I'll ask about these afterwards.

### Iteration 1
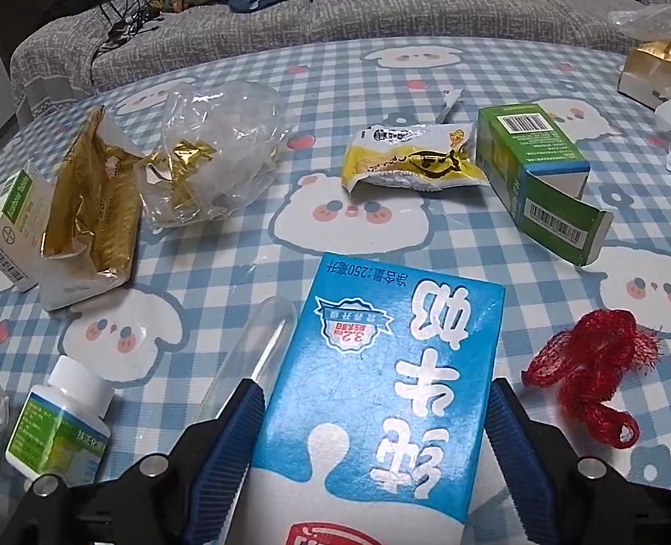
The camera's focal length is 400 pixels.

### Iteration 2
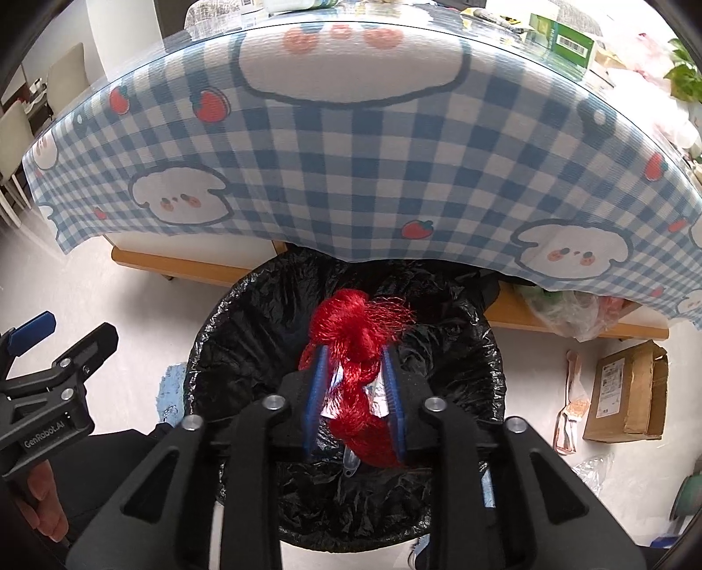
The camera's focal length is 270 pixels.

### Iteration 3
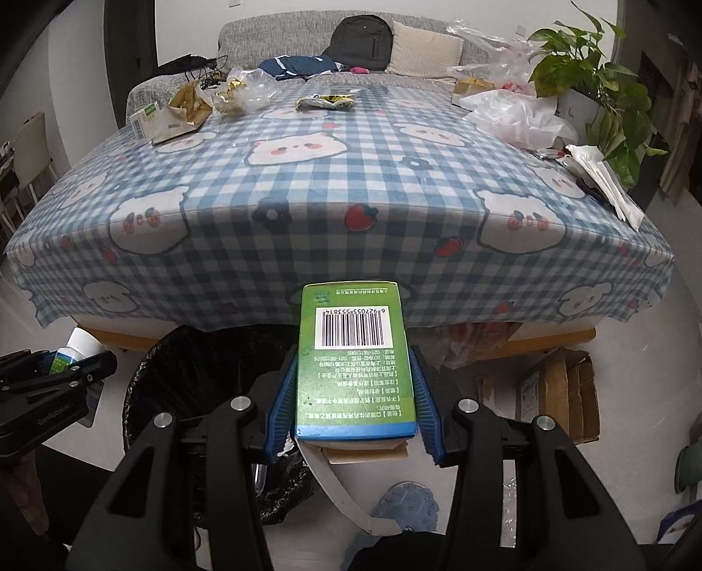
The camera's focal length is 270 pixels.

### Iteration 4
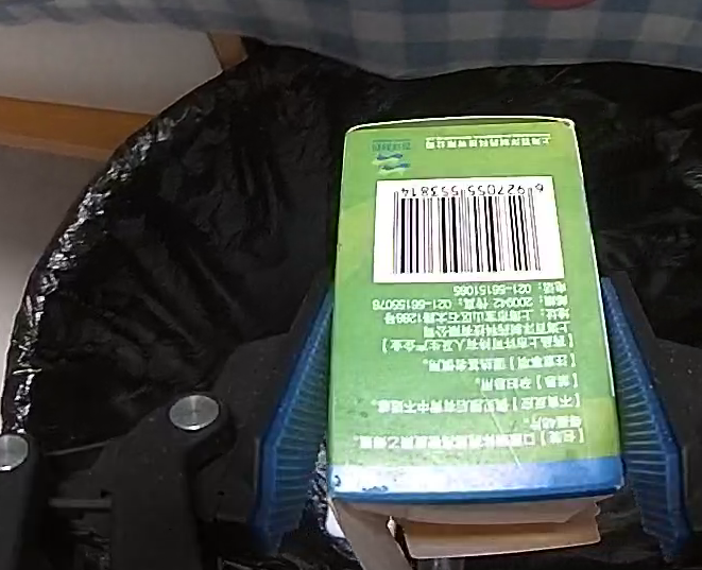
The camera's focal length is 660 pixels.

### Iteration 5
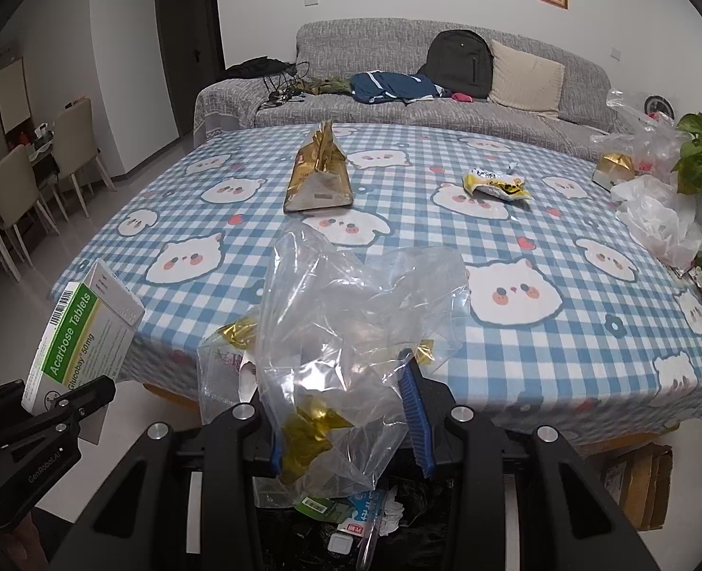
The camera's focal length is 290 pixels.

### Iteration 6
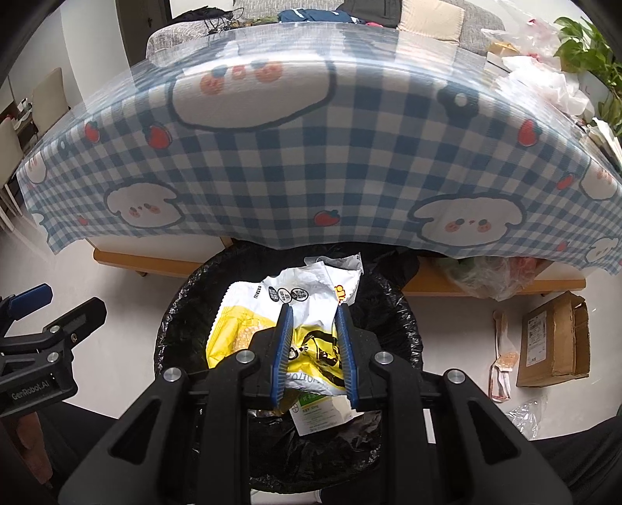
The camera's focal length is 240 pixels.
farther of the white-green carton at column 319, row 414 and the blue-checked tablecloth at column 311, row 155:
the white-green carton
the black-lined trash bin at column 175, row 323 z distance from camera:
23.0 cm
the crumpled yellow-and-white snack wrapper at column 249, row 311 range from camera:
12.6 cm
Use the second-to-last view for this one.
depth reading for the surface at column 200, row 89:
249.8 cm
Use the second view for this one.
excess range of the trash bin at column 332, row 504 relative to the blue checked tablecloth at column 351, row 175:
5.2 cm
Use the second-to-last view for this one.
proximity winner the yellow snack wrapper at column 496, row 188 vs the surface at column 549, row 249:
the surface at column 549, row 249
